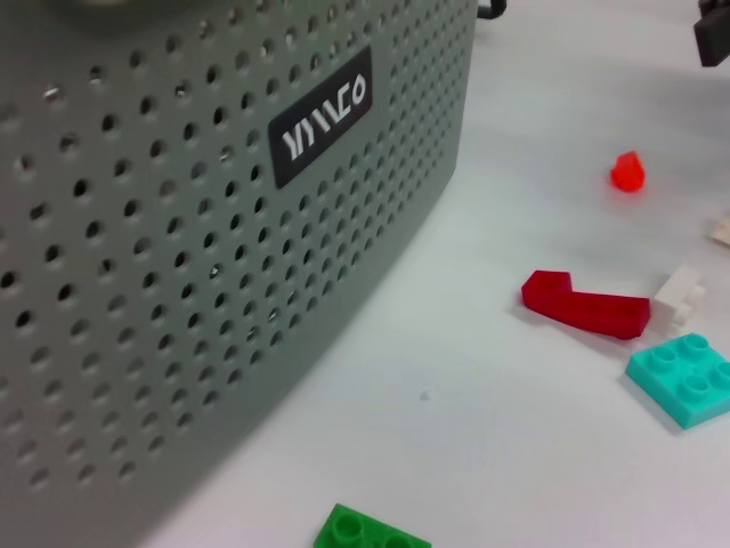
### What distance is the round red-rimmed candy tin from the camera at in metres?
I can't tell, because I don't see any round red-rimmed candy tin.

### how far between the spot at (222, 476) and the dark red block at (584, 306)
Report lengths in metres.
0.158 m

